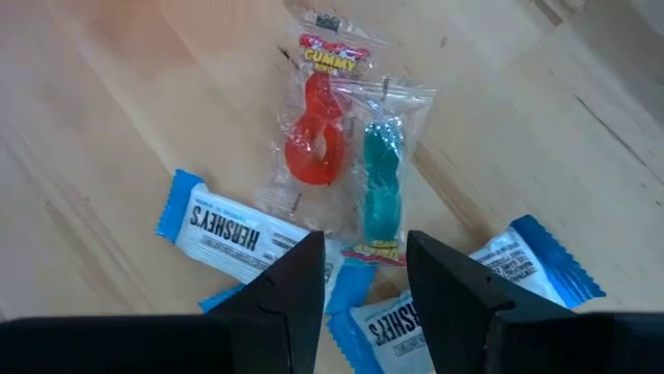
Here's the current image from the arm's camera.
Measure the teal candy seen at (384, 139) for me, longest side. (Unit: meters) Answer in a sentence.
The maximum extent of the teal candy seen at (384, 139) is roughly 0.044 m.
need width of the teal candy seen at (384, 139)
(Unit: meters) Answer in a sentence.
The breadth of the teal candy seen at (384, 139) is about 0.011 m.
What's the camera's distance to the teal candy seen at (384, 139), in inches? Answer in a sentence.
The distance from the camera to the teal candy seen at (384, 139) is 4.9 in.
